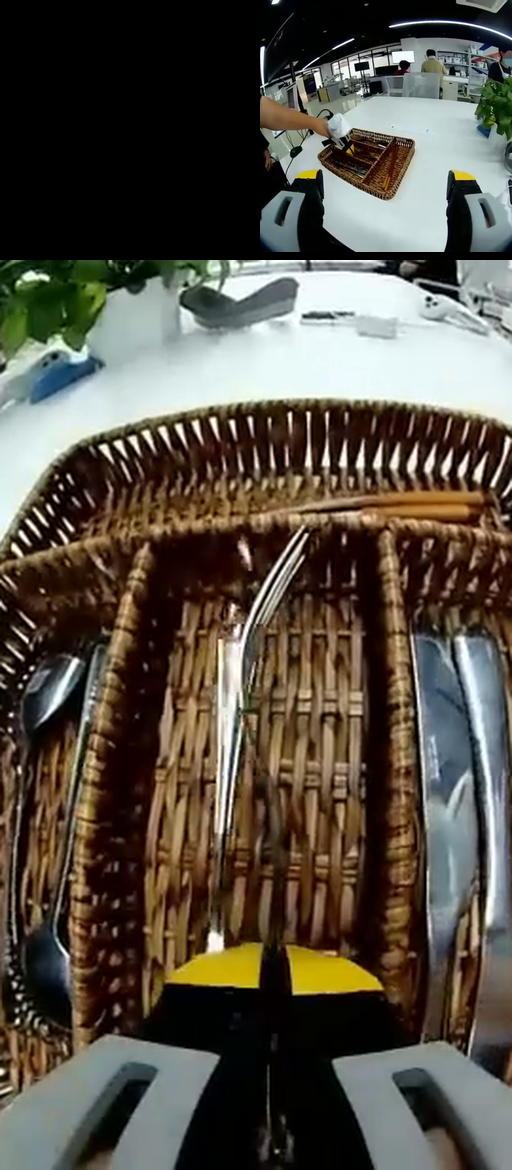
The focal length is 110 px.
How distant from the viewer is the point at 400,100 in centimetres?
108.3

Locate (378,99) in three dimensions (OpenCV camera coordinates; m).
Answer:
(-0.088, -0.291, 1.189)

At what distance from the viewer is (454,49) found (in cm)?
345.0

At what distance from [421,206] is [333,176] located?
33.3cm

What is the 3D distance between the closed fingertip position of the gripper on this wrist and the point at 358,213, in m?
0.237

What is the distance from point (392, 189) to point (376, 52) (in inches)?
250.69

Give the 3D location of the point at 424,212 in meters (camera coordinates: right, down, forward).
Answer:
(0.104, 0.238, 0.219)

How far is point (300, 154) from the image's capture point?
485 mm

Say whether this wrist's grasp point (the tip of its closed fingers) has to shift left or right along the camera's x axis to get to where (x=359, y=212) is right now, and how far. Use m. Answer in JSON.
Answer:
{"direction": "left", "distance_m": 0.082}

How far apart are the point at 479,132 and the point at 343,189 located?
2.449 ft

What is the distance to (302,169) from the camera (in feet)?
1.270

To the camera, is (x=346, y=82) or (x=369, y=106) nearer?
(x=369, y=106)

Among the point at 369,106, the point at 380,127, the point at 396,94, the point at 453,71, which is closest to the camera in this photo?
the point at 380,127

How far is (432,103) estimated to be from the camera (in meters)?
0.910

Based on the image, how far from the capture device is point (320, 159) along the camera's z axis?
1.278 ft

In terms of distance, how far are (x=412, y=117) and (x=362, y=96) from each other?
14.177 feet

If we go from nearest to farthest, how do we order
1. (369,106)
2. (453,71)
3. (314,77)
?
1. (369,106)
2. (453,71)
3. (314,77)

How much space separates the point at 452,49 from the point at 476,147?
537.3 centimetres

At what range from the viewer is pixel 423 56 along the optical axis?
4287mm

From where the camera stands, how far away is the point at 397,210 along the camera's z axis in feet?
0.792

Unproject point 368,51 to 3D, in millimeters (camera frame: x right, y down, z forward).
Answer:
(-949, -4087, 5009)

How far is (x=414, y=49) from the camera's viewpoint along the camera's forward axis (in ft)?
14.184

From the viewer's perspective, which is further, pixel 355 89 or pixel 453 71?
pixel 355 89

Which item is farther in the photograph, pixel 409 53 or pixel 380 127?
pixel 409 53

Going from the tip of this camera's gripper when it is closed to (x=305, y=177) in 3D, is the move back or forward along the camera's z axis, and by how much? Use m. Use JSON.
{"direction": "back", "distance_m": 0.054}

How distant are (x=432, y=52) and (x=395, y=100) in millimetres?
1812

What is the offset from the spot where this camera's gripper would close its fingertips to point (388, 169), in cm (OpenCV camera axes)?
(0.2, 10.7, 25.2)
